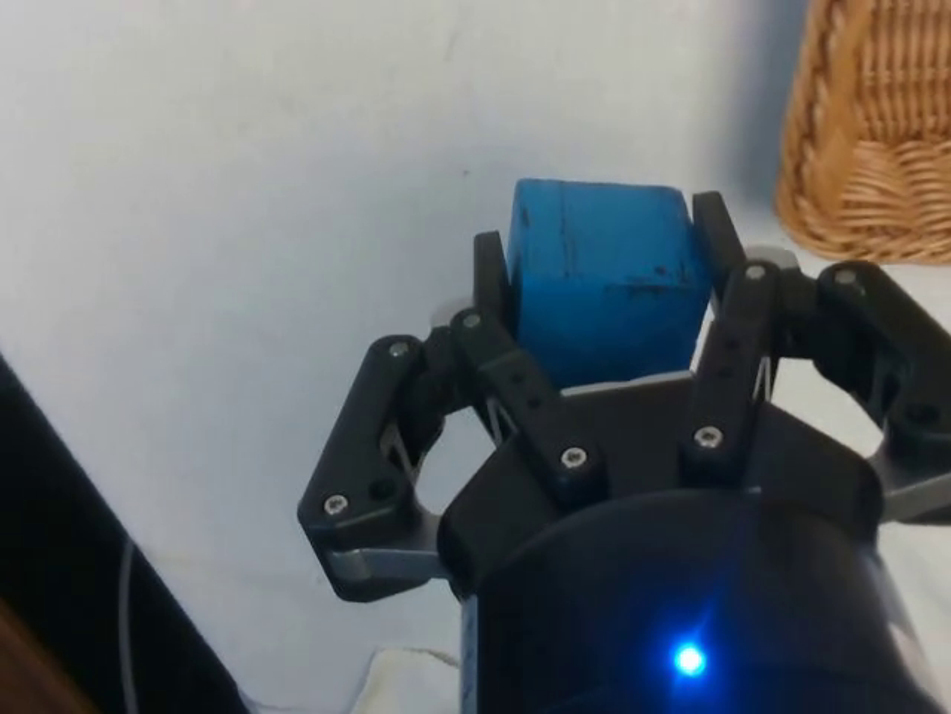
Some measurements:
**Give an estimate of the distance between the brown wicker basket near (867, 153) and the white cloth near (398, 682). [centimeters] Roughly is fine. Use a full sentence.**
The segment joining the brown wicker basket near (867, 153) and the white cloth near (398, 682) has a length of 51 cm.

